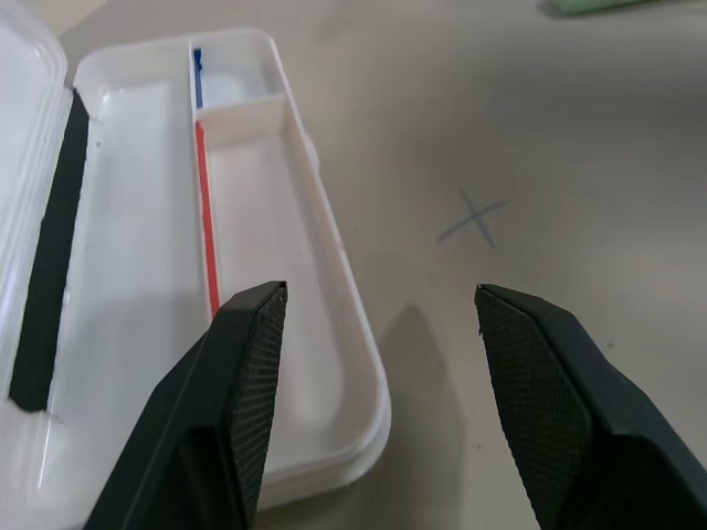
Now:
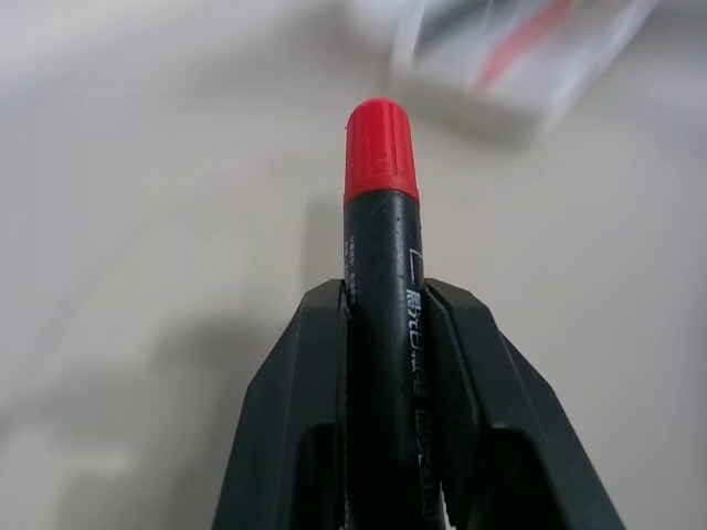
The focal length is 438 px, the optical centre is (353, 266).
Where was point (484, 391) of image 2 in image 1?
on the gripper
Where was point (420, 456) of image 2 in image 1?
moved
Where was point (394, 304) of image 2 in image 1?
moved
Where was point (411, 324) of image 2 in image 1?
moved
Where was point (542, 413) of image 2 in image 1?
on the gripper
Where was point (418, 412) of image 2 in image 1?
moved
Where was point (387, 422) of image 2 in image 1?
moved
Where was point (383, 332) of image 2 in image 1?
moved
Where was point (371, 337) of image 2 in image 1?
moved
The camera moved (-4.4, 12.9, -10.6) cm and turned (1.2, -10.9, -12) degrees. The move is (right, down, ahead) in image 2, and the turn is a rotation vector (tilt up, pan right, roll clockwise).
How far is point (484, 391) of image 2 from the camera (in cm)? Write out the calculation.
Match in image 1: it moves with the camera, so can't triangulate
Depth ≈ 6.1 cm
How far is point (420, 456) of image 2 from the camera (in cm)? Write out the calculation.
Match in image 1: it moved, so can't triangulate
Depth ≈ 7.1 cm
